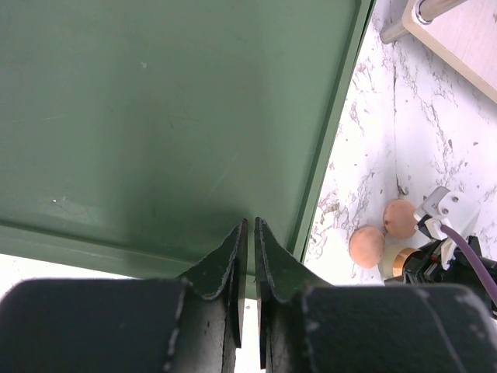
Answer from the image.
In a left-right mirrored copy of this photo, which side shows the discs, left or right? left
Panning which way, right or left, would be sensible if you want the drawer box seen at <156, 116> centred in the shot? left
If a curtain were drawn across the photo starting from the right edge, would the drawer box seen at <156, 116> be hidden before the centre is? no
